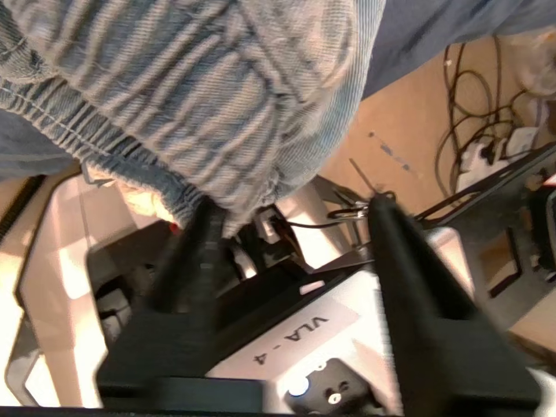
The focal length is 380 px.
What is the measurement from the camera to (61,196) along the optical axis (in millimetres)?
487

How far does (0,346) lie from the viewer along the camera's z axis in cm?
65.7

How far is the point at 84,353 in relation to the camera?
0.534 meters

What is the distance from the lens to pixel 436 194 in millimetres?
1122

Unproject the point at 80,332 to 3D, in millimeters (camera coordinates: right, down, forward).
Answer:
(-284, 177, 525)

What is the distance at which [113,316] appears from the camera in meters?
0.552

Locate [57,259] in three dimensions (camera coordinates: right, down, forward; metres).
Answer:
(-0.299, 0.069, 0.496)

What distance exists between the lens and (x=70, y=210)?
49.2cm

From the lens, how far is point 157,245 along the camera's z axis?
55.1cm

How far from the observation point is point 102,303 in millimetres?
537

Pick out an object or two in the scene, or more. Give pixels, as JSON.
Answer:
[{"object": "floor", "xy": [474, 127]}, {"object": "waistband", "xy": [220, 87]}]
